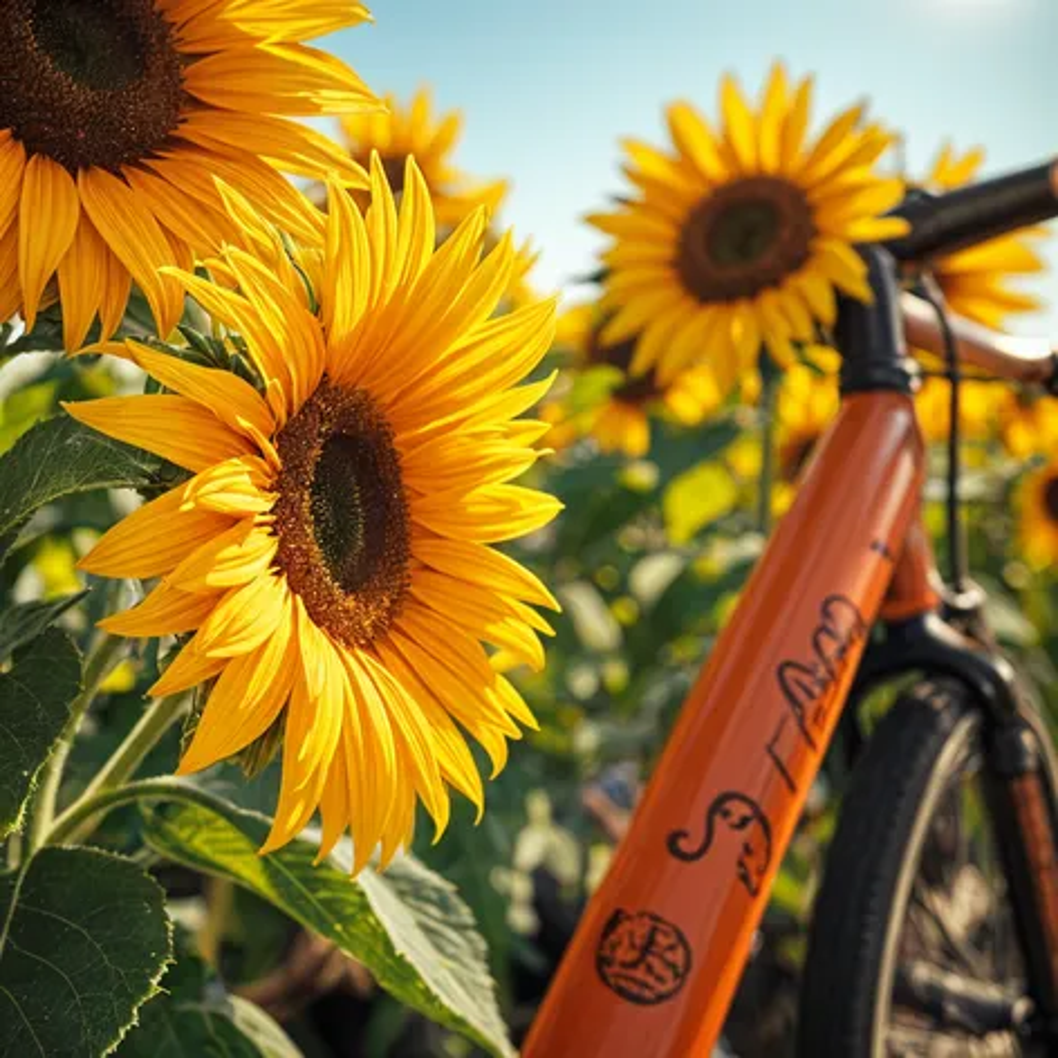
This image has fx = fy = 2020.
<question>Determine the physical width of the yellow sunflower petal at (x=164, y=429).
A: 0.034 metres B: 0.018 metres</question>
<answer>B</answer>
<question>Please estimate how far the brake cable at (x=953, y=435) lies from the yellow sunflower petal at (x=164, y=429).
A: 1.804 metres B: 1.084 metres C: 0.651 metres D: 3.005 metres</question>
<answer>C</answer>
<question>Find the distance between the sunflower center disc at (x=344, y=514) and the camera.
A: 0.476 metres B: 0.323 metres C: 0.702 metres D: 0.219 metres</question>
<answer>C</answer>
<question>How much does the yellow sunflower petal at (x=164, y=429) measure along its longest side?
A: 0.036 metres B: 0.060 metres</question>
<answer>B</answer>
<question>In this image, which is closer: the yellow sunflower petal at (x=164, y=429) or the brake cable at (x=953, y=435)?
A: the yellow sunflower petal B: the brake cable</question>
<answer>A</answer>
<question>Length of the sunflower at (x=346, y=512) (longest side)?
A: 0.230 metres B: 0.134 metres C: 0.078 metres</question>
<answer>A</answer>
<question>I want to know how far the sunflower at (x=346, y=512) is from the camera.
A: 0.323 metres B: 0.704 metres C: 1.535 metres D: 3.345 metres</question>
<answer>B</answer>
